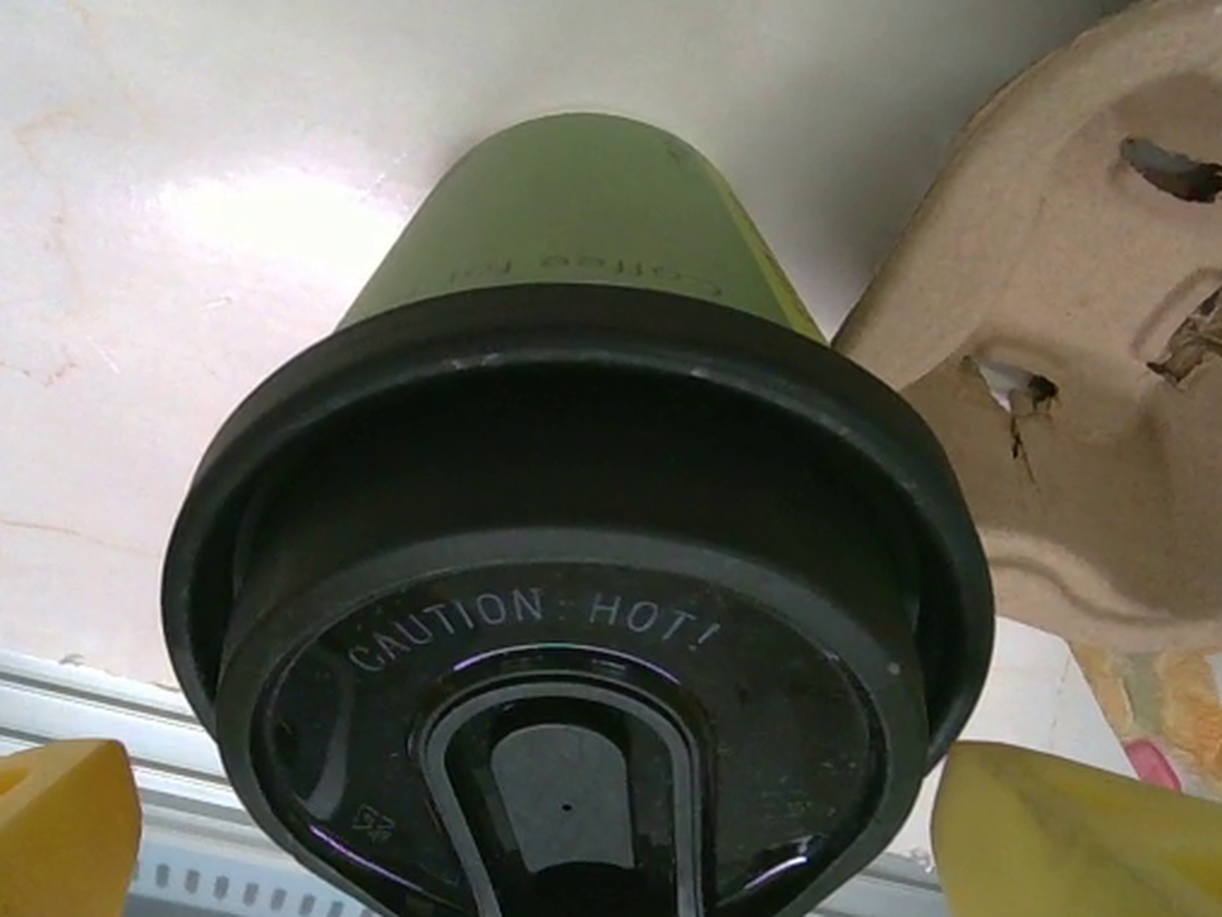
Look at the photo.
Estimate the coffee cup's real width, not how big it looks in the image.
3.0in.

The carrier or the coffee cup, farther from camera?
The carrier.

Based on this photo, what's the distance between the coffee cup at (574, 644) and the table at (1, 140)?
6.6in.

